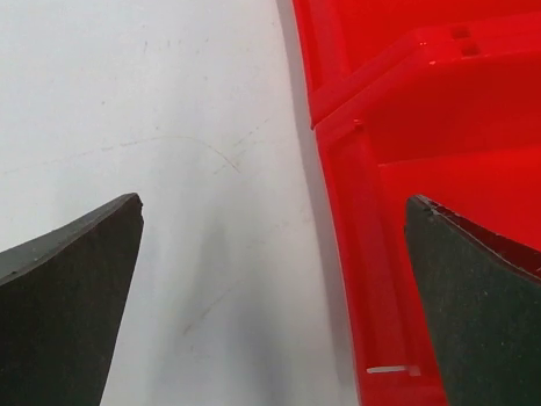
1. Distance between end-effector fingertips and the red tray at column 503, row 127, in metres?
0.127 m
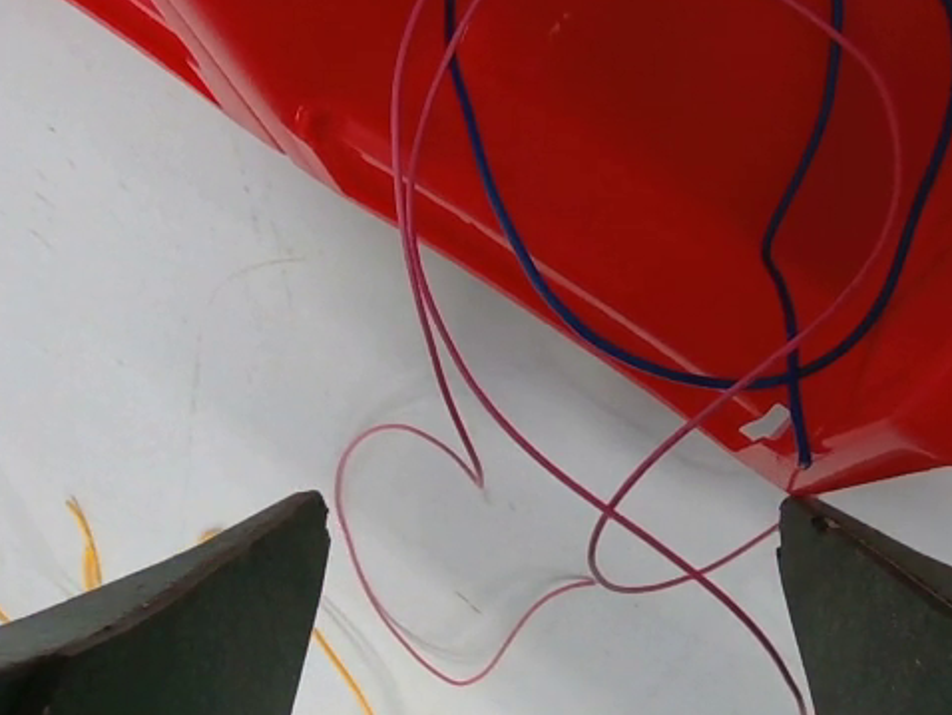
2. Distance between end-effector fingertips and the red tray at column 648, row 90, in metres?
0.085 m
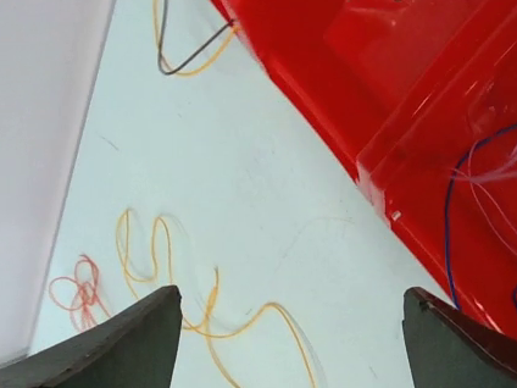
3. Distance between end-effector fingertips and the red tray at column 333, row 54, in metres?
0.197 m
